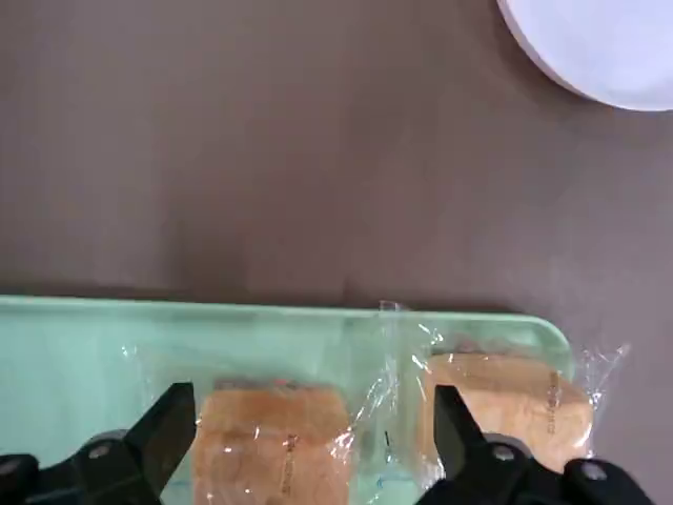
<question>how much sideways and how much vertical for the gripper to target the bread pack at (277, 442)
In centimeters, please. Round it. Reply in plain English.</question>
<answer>Needs 2 centimetres left and 3 centimetres down to point at the bread pack at (277, 442).</answer>
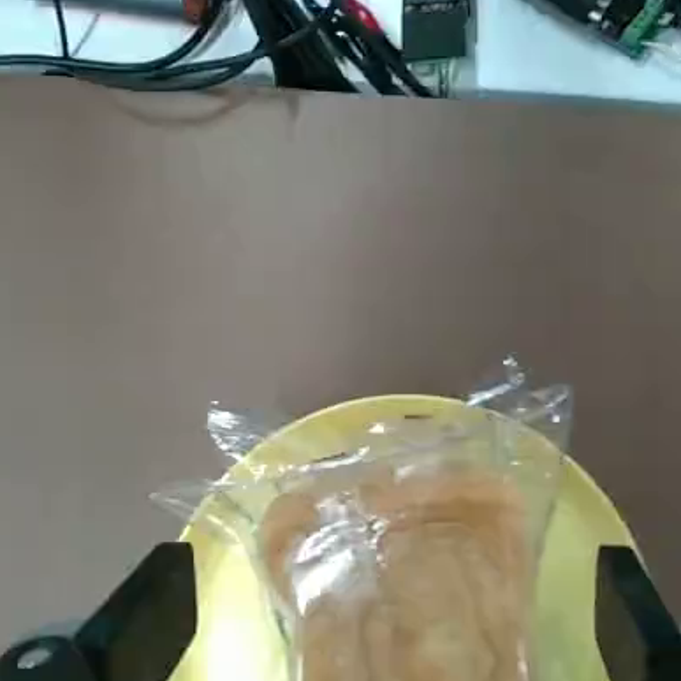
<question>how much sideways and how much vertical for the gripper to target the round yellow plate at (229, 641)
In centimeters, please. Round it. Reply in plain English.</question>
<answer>Needs 7 centimetres left and 8 centimetres down to point at the round yellow plate at (229, 641).</answer>
